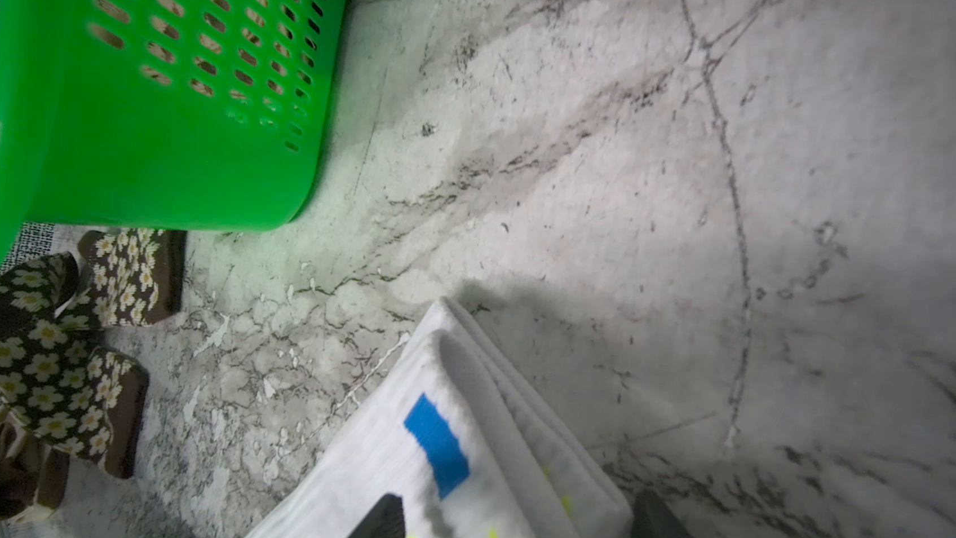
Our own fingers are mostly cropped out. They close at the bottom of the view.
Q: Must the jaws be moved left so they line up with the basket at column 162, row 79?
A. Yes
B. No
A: A
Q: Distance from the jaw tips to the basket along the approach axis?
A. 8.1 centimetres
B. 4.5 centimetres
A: A
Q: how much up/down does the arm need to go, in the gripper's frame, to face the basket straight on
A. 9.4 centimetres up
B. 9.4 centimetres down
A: A
